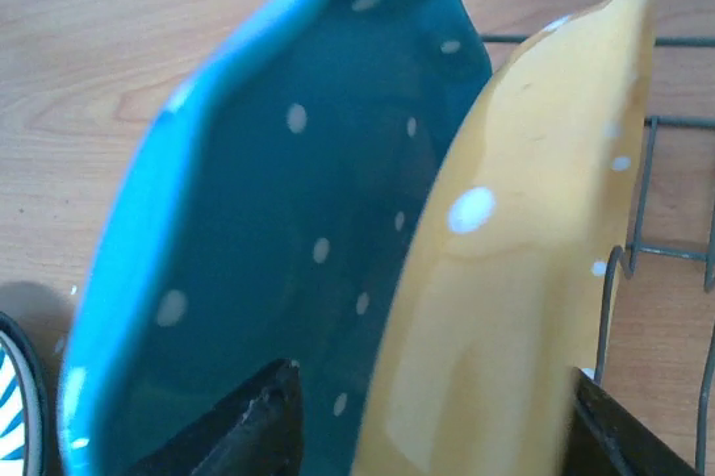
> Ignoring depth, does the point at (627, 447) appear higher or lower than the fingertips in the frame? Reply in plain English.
In the frame, the point at (627, 447) appears lower than the fingertips.
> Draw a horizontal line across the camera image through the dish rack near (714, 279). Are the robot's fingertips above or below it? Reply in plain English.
In the camera image, the robot's fingertips are below the dish rack near (714, 279).
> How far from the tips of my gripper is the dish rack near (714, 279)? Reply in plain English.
The distance from the fingertips to the dish rack is 6.6 inches.
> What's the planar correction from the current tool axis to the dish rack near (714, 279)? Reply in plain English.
In the gripper frame, pointing the fingers straight at the dish rack near (714, 279) calls for a shift of 4.7 inches to the right and 2.0 inches down.
